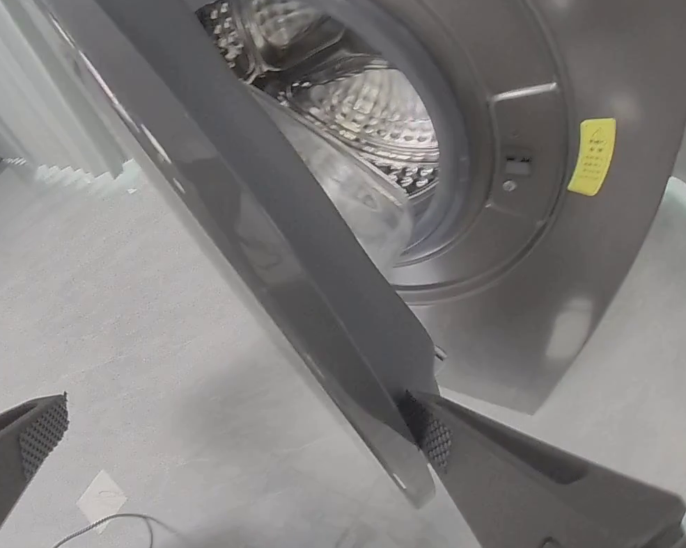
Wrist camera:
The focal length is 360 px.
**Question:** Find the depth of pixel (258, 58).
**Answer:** 55.6 centimetres

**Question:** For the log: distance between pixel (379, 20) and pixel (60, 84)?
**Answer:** 132.5 centimetres

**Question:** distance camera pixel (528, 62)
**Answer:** 17.8 centimetres

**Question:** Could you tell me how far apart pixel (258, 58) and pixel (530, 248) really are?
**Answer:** 52.9 centimetres

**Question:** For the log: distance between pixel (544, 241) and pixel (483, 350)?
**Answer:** 21.0 centimetres

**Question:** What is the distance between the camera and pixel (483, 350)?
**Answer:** 45.3 centimetres

